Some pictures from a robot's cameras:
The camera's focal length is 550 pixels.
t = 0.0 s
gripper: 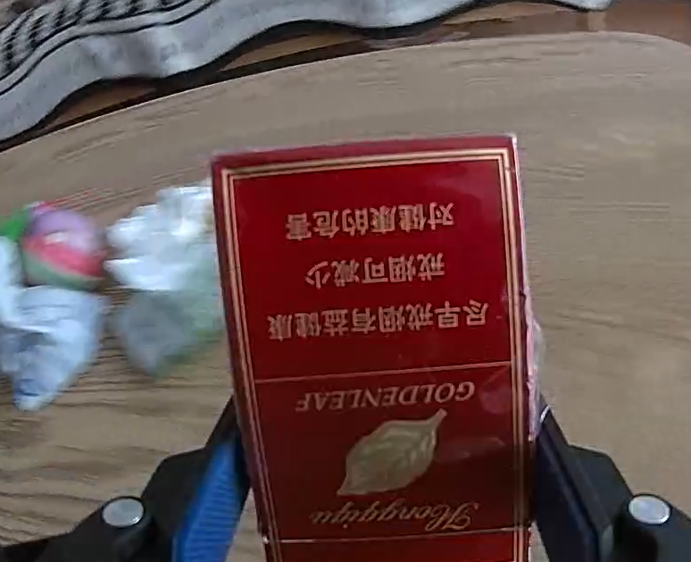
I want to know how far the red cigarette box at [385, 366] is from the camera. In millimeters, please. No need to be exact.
97 mm

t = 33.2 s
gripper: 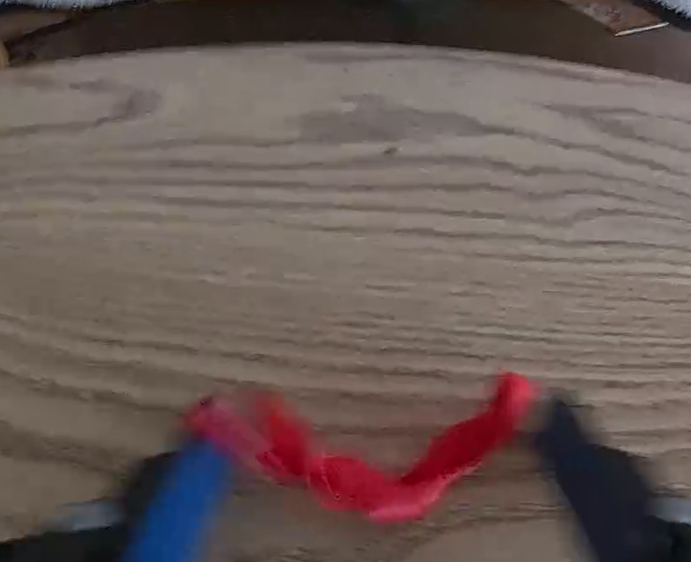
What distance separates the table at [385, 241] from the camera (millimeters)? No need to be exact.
166 mm

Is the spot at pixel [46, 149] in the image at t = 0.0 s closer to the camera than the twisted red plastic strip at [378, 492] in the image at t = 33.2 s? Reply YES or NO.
NO

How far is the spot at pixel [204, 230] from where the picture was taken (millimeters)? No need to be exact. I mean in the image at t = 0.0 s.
321 mm

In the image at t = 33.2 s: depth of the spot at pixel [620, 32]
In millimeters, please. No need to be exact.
631 mm

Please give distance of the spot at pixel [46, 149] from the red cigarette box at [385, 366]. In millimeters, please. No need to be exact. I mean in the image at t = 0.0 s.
551 mm

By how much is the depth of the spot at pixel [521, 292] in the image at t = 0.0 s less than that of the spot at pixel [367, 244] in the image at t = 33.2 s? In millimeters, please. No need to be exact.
72 mm

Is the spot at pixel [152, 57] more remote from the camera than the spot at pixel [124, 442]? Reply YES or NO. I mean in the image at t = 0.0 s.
YES

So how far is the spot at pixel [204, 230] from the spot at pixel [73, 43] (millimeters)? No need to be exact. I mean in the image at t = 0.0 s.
850 mm

